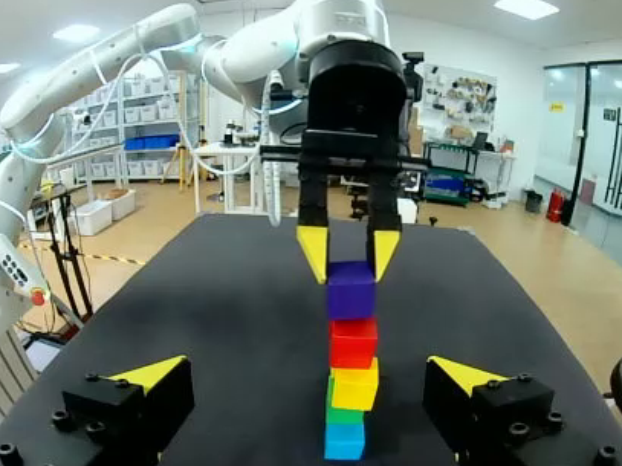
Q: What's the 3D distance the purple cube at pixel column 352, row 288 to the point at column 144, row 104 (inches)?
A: 196.2 inches
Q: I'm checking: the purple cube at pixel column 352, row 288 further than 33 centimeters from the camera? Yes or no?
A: No
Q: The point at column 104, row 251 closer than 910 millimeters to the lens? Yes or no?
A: No
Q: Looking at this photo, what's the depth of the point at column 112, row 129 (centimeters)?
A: 418.3 centimeters
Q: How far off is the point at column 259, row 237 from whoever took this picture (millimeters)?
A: 657 millimeters
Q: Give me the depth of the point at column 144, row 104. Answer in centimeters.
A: 405.8 centimeters
